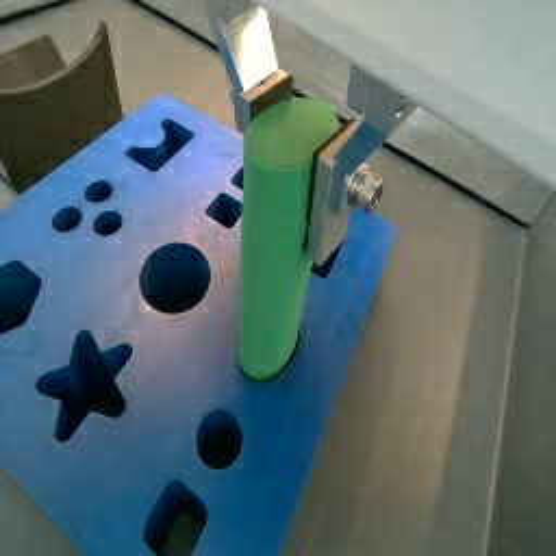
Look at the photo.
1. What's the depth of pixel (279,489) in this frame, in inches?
6.4 in
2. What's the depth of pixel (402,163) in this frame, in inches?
15.5 in
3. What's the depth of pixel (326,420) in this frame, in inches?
7.1 in
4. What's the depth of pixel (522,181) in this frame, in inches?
14.4 in
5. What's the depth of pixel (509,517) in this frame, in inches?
8.3 in
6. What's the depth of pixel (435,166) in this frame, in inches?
15.4 in
